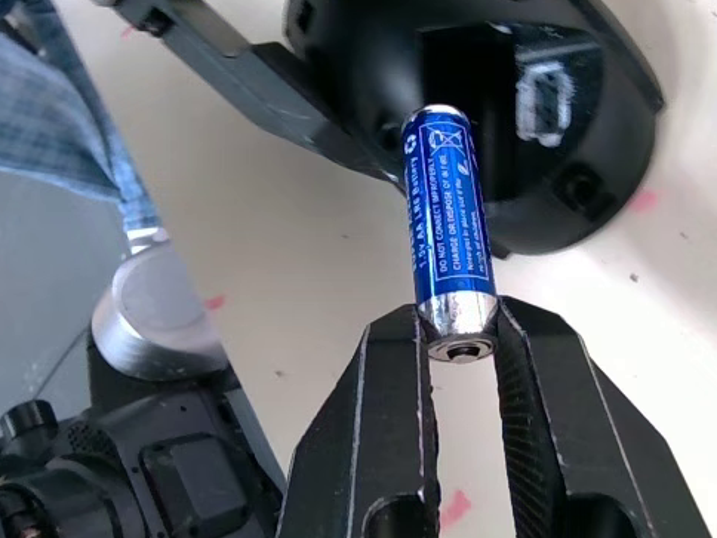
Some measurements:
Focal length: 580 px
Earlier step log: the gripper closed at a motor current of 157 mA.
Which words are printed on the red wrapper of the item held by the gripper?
The wrapper is blue rather than red, and its printed text includes "DO NOT CONNECT IMPROPERLY".
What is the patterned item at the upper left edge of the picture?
It appears to be blue and white checked fabric.
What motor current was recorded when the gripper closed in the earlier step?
The recorded motor current was 157 mA.
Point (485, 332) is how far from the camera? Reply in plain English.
The depth is 9.2 centimeters.
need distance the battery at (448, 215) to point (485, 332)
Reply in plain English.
The distance is about 2.2 centimeters.
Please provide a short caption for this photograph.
Robotic gripper holding an AA cell
